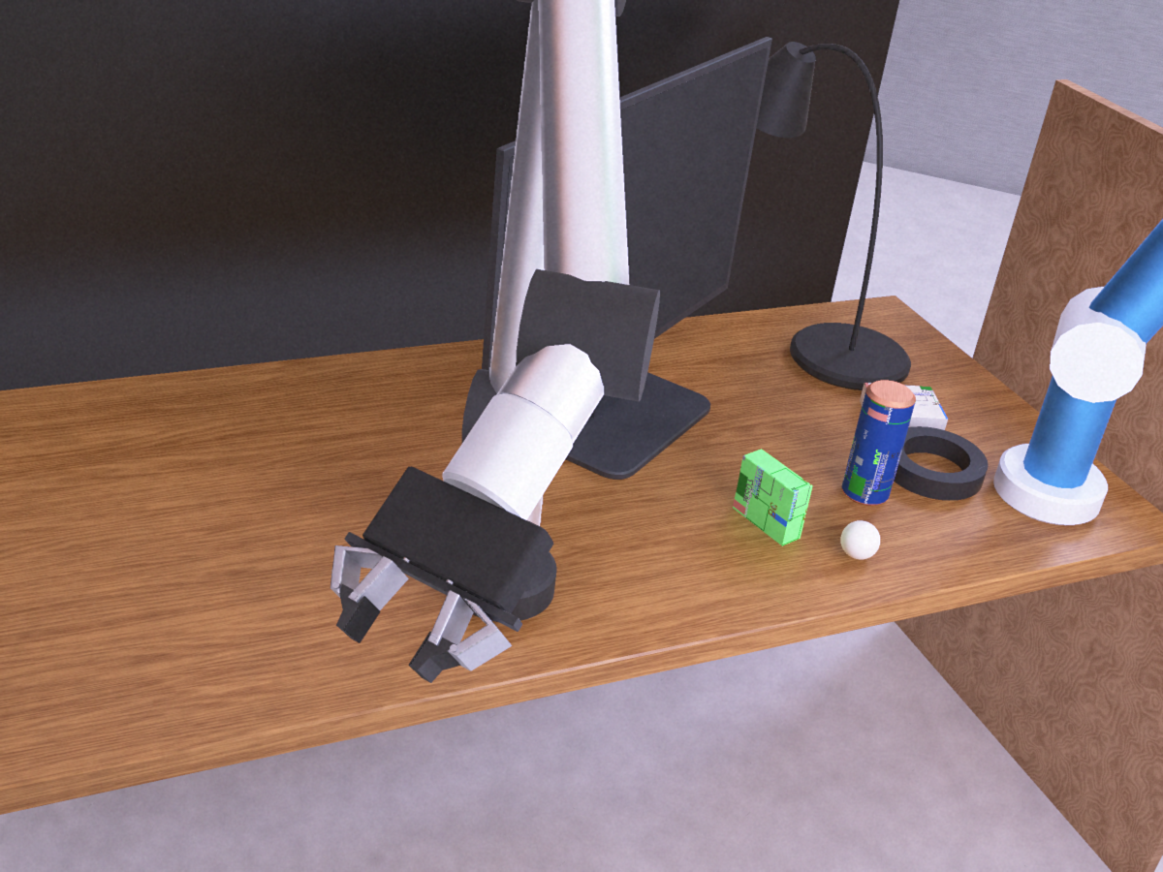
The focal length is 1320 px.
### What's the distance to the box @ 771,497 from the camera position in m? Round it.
1.4 m

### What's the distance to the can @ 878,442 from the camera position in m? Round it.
1.4 m

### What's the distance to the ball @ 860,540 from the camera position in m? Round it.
1.3 m

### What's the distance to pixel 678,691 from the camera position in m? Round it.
2.2 m

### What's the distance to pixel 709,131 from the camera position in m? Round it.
1.5 m

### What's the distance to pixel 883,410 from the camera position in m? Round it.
1.4 m

